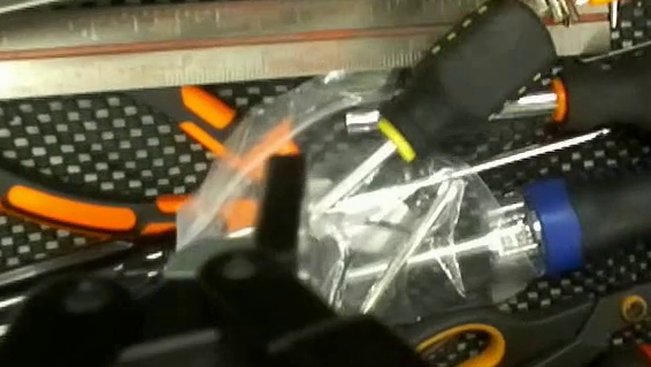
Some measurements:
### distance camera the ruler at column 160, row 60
About 299 millimeters.

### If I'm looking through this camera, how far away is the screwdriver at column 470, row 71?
It's about 285 millimeters away.

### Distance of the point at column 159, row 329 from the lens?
113 millimeters, roughly.

